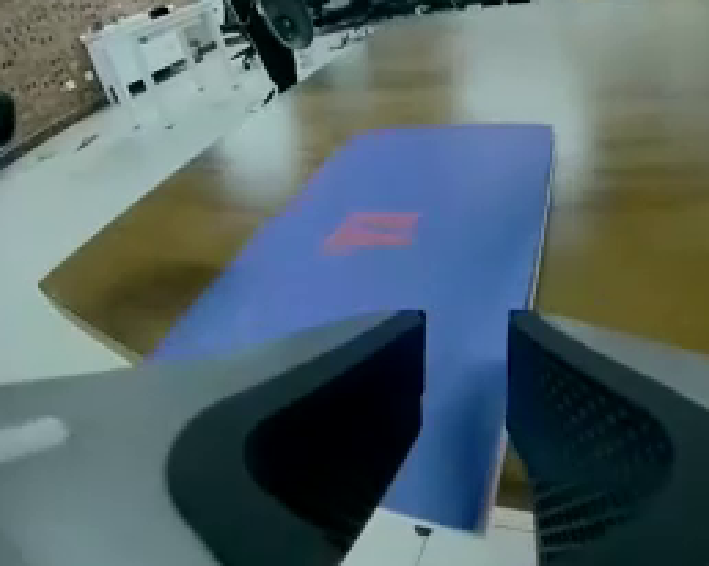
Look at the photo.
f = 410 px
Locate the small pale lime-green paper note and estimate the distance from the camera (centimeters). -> No small pale lime-green paper note visible.
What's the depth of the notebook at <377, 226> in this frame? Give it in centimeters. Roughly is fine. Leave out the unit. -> 22
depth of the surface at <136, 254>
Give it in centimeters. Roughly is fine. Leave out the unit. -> 27
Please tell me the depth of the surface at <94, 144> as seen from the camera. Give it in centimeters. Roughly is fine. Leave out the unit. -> 330
